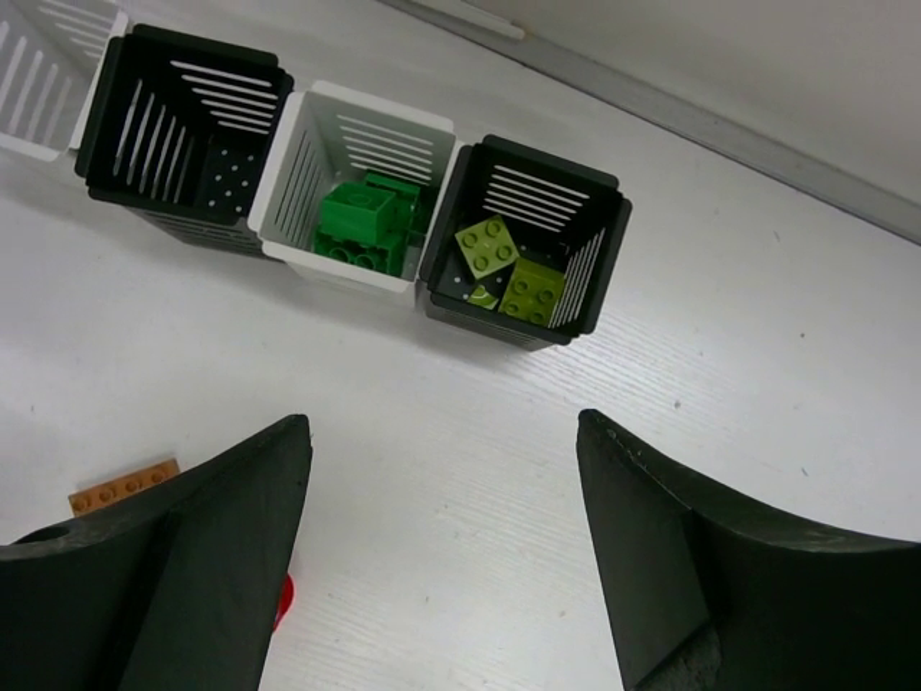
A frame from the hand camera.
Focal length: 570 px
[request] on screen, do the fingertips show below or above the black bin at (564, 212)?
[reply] The fingertips appear below the black bin at (564, 212) in the image.
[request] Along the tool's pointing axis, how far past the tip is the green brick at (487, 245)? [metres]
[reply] 0.193 m.
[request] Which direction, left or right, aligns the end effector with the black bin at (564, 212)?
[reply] The black bin at (564, 212)? right.
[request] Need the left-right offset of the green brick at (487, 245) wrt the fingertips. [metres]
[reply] Approximately 0.021 m right.
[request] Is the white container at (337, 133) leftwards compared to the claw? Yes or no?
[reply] yes
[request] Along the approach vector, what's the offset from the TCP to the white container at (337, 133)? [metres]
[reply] The white container at (337, 133) is 0.204 m ahead.
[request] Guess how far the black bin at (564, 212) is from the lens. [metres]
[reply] Approximately 0.318 m.
